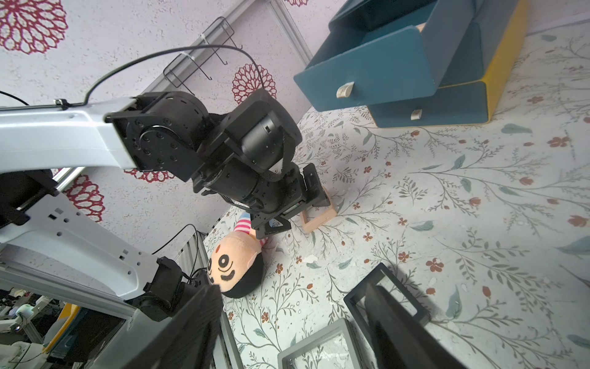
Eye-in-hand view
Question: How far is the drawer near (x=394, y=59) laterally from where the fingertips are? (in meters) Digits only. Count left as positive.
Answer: -0.097

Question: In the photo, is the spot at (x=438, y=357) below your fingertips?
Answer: yes

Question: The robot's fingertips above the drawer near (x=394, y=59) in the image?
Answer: no

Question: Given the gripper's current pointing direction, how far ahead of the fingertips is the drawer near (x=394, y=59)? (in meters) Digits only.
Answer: 0.168

